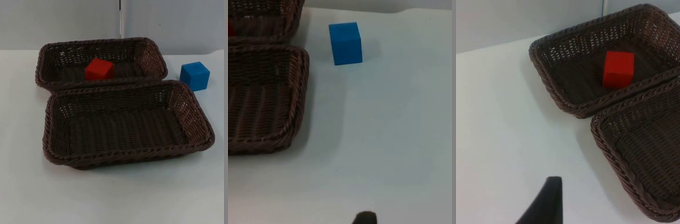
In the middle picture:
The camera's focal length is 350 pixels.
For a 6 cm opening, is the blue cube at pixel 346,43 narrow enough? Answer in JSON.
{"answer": true}
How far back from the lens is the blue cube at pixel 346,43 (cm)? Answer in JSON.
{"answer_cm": 57.9}
